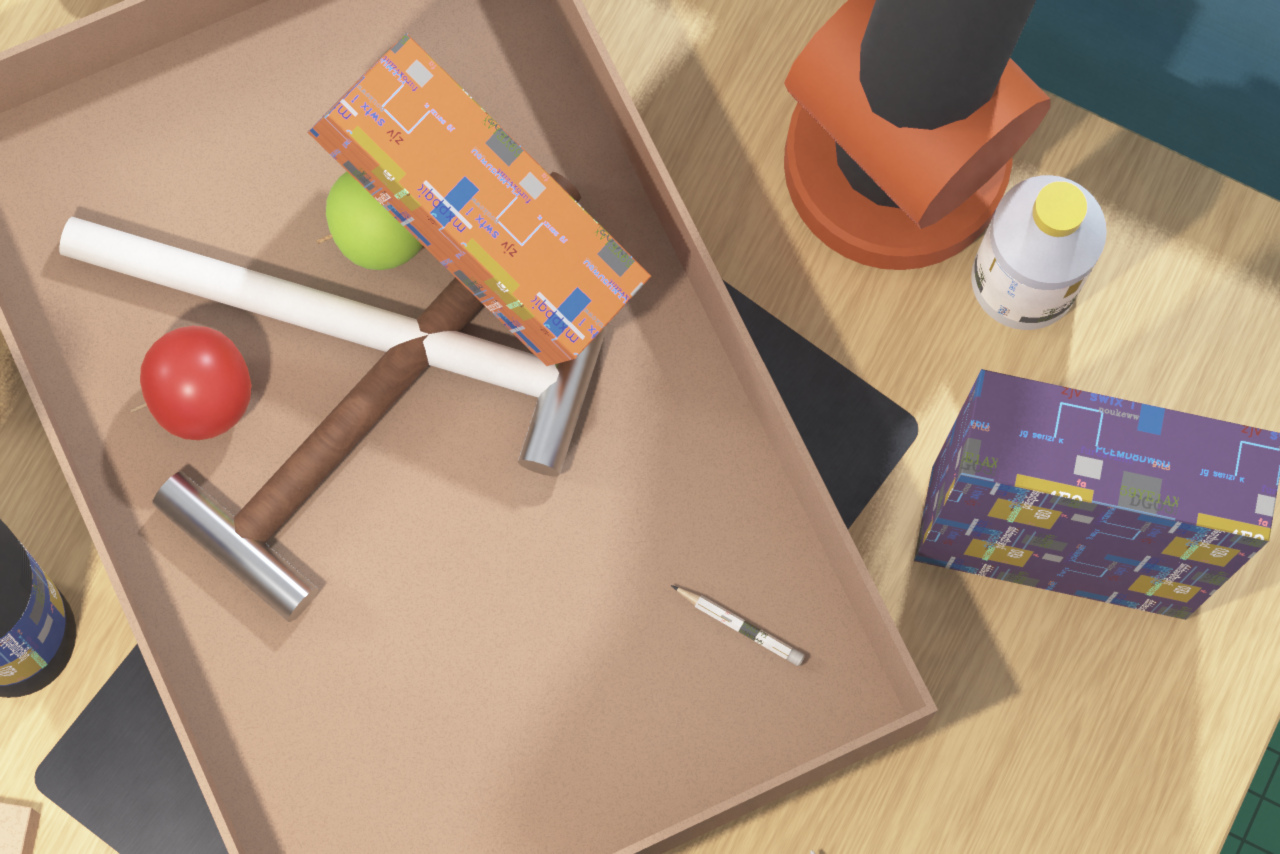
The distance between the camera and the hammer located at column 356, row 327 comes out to 1.8 meters.
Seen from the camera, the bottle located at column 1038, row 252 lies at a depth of 1.7 meters.
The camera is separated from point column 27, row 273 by 1.8 meters.
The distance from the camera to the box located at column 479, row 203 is 1.7 meters.
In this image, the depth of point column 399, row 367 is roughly 1.8 meters.
